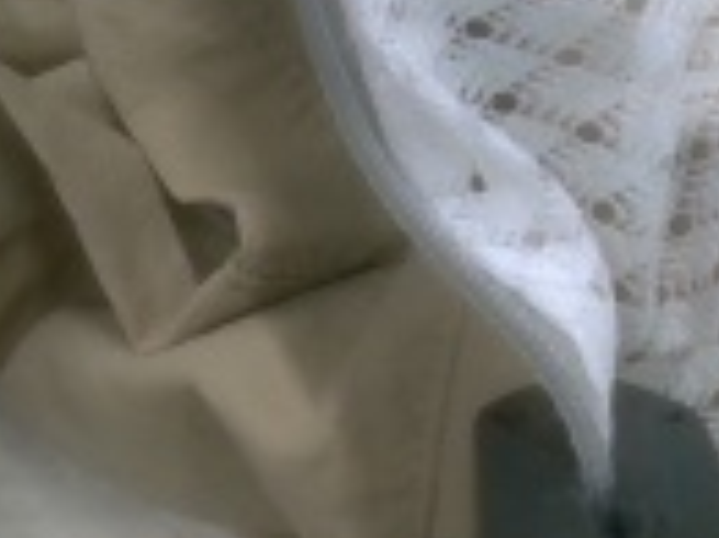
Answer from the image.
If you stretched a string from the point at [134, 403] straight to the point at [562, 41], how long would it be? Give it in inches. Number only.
2.8

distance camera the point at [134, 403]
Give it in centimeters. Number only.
15.2

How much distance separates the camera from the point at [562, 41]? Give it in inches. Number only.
4.5

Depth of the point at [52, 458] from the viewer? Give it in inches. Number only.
6.6

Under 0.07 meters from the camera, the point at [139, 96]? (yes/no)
no

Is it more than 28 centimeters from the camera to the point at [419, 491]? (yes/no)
no

